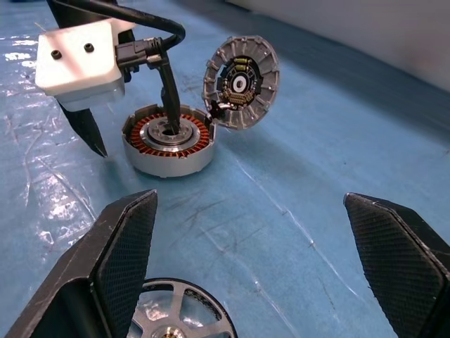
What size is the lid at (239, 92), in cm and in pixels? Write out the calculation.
Actual size ≈ 8.8 cm
Edges: (236, 129), (245, 36)
Size in the image = √((245 − 236)² + (129 − 36)²) = 93 px
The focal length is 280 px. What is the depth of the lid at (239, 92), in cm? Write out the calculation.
Distance from the camera = focal length × actual size ÷ size in the image = 280 × 8.8 ÷ 93 = 26.5 cm
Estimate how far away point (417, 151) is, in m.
0.35
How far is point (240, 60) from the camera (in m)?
0.27
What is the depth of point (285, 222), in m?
0.25
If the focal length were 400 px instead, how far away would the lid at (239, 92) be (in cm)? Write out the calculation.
Distance from the camera = focal length × actual size ÷ size in the image = 400 × 8.8 ÷ 93 = 37.8 cm
